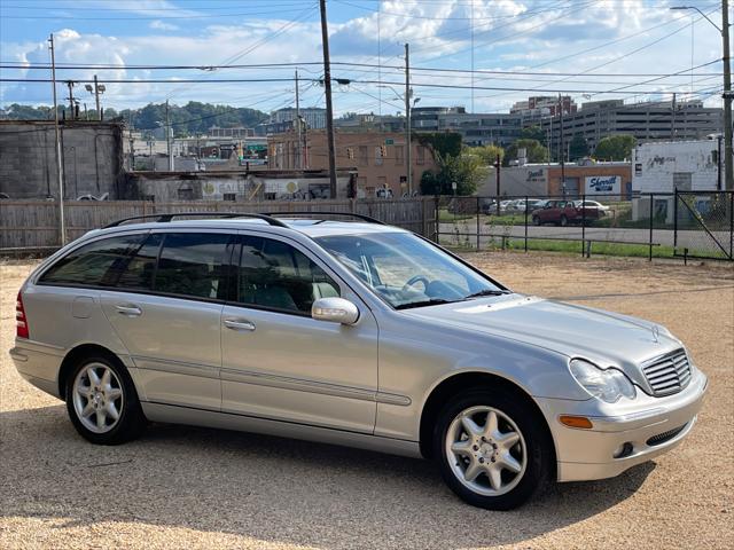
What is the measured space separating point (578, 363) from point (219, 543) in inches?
83.3

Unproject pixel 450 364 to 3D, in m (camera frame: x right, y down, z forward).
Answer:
(0.47, 0.51, 4.77)

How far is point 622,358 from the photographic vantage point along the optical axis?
4.68 metres

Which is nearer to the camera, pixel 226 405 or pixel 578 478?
pixel 578 478

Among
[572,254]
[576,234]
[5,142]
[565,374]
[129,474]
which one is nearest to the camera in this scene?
[565,374]

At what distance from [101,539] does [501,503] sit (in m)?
2.16

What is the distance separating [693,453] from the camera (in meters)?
5.86

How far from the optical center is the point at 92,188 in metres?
45.3

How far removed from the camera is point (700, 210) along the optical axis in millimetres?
35438

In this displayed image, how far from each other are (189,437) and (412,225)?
26255mm

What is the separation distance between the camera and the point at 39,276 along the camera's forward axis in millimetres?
6668

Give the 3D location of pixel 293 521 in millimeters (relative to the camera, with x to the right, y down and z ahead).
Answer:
(-404, 1349, 4598)

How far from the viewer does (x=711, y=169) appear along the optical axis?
156 ft

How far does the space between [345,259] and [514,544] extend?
214 cm

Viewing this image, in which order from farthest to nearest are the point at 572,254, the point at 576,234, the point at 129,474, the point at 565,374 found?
1. the point at 576,234
2. the point at 572,254
3. the point at 129,474
4. the point at 565,374

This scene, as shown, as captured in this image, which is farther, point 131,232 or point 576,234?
point 576,234

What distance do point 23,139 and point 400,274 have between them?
42464mm

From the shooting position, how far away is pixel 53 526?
15.1 ft

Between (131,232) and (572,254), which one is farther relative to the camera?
(572,254)

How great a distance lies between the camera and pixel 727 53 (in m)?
29.8

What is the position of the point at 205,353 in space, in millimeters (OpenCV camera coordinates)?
(-1081, 527, 5648)

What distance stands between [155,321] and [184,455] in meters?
0.96

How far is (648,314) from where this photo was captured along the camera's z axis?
13.1 metres
